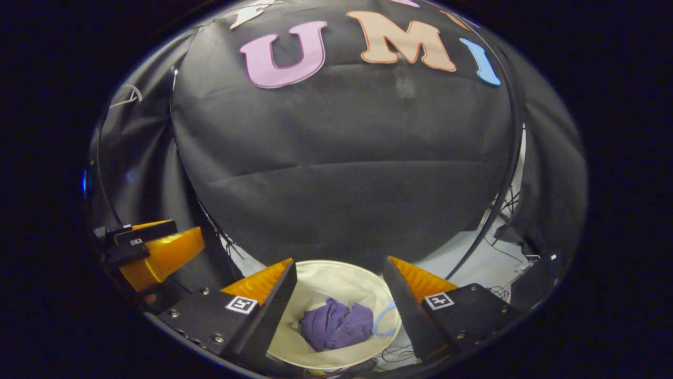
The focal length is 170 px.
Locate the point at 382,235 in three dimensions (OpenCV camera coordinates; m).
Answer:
(0.174, 0.180, 0.612)

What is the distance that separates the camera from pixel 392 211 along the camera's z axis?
56.0 centimetres

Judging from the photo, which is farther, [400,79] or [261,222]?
[261,222]

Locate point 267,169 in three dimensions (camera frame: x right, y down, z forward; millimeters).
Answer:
(-220, -86, 493)

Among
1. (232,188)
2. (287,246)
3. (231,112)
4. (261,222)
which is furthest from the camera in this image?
(287,246)

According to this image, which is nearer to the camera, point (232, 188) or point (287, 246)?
point (232, 188)

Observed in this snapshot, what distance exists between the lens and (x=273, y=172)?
49.8cm

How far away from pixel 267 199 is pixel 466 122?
0.750m

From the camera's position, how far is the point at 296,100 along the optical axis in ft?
1.309

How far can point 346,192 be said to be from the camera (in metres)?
0.530

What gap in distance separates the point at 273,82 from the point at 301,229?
0.575 metres

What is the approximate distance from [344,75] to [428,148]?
0.352 m

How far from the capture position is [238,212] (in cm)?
53.1

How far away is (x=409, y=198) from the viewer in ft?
1.754

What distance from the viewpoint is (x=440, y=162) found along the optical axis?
46.8 centimetres

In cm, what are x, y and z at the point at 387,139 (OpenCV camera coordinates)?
(14.6, -17.9, 44.7)

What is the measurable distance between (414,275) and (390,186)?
44.0 cm

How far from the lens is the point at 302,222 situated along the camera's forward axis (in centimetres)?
58.6

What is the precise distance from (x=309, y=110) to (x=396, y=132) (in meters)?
0.258

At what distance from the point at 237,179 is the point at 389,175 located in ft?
1.616

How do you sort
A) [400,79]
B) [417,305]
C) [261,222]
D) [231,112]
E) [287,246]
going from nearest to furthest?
[417,305] → [400,79] → [231,112] → [261,222] → [287,246]

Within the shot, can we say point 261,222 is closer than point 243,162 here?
No

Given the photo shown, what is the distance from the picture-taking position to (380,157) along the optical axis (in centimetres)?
47.4
